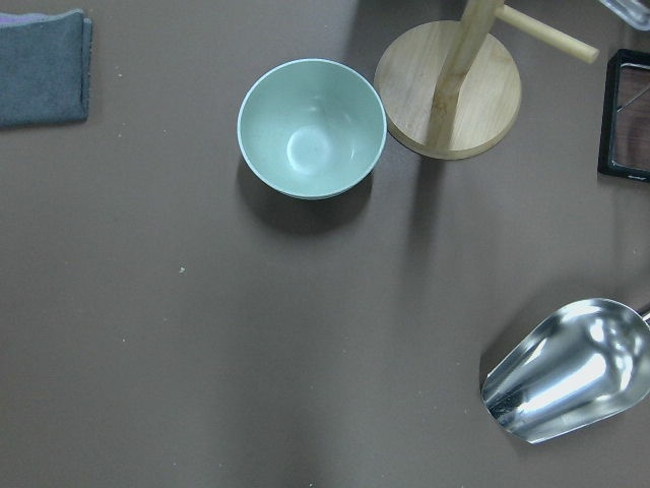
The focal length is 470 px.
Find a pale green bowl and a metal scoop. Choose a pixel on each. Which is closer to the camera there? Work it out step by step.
Pale green bowl: pixel (312, 119), depth ≈ 46.9 cm
Metal scoop: pixel (579, 370), depth ≈ 41.4 cm
Comparison: 41.4 < 46.9
Closer to the camera: metal scoop
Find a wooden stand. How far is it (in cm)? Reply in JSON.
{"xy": [448, 83], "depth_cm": 45.1}
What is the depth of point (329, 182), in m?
0.450
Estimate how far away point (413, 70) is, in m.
0.480
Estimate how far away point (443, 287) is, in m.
0.447
